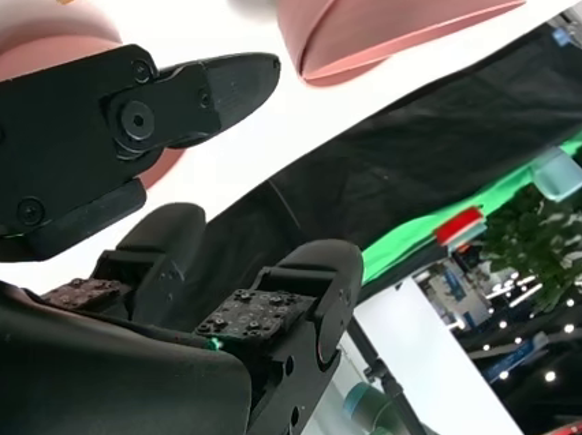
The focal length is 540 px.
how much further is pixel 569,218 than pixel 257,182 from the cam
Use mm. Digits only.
3185

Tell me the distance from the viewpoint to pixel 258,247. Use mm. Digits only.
974

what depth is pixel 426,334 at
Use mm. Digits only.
2983

